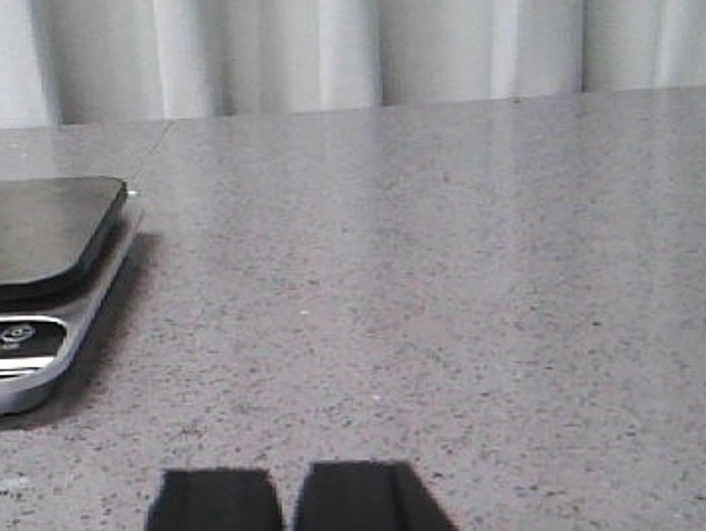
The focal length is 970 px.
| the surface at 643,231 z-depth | 49.2 cm |
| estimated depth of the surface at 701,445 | 31.6 cm |
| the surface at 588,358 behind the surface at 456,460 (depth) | 6.1 cm |
